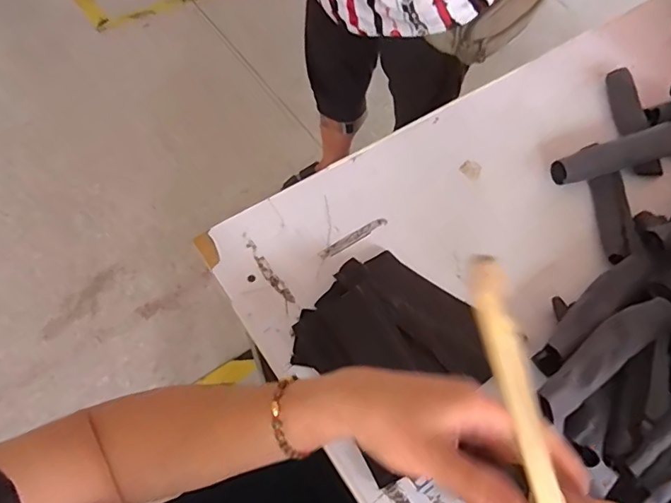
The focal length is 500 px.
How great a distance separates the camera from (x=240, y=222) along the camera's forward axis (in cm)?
51.5

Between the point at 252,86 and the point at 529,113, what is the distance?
1.641 m

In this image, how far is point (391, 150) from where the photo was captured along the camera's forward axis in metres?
0.567

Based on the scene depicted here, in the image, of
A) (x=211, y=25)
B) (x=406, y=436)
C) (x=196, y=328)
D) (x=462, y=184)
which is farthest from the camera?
(x=211, y=25)

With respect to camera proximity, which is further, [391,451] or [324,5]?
[324,5]

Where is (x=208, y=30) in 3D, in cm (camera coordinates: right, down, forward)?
(-49.3, -86.3, 196.3)

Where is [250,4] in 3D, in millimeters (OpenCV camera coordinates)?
(-326, -954, 1936)

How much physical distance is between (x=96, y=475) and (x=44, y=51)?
6.638 ft

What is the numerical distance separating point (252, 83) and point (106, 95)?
58.7cm

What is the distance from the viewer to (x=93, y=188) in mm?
1465

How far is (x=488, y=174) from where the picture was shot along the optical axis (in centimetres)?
55.9

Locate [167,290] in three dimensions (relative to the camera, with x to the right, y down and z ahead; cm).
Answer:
(-44.4, 10.4, 133.3)

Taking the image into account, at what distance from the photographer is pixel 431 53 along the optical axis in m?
0.998

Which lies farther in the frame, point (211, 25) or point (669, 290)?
point (211, 25)

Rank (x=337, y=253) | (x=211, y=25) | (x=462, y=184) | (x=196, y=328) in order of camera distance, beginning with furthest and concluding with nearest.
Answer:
(x=211, y=25) > (x=196, y=328) > (x=462, y=184) > (x=337, y=253)

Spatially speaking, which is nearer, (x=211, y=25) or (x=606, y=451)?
(x=606, y=451)

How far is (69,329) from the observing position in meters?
1.284

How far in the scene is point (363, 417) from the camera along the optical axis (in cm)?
29.9

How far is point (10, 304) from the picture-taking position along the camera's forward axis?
1.323 m

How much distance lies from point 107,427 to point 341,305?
0.675 ft

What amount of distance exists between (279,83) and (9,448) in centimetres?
187.5

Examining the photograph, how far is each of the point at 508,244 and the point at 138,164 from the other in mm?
1926

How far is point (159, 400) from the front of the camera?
378 millimetres
